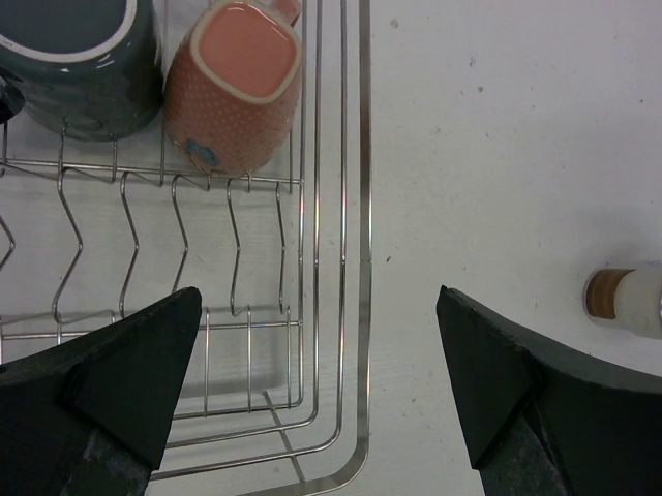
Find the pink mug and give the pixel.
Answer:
(233, 83)

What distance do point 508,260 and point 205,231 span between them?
11.73 inches

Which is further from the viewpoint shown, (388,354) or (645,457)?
(388,354)

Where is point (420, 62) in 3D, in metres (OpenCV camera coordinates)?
(0.079, -0.179, 0.380)

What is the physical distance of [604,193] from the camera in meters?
0.47

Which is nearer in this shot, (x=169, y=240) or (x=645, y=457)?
(x=645, y=457)

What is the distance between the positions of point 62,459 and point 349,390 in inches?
11.60

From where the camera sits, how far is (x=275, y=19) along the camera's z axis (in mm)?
196

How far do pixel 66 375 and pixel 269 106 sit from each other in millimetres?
156

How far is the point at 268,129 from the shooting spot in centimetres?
22.0

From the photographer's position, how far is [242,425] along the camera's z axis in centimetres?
31.8

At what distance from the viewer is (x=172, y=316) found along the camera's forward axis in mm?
125

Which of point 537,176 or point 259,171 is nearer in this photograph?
point 259,171

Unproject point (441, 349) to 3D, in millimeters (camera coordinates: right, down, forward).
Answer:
(99, 94, 384)

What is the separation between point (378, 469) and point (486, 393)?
29.9 cm

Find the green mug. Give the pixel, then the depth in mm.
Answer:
(78,62), 181 mm

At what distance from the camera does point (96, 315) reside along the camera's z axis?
0.930 ft

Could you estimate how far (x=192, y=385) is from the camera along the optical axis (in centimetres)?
30.4

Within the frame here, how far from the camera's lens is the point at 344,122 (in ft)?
1.16
